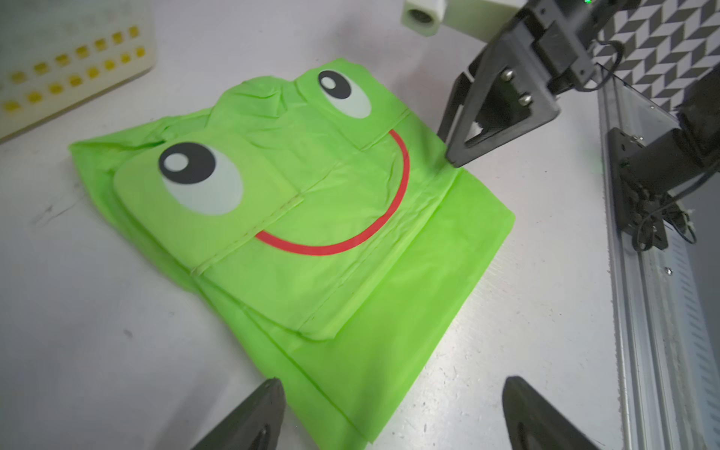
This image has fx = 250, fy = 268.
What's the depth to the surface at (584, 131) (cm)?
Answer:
37.8
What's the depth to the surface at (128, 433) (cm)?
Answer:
11.8
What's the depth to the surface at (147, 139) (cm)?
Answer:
16.1
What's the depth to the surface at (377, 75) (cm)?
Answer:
27.4
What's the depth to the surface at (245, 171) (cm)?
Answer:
17.1
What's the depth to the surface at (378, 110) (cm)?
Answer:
23.7
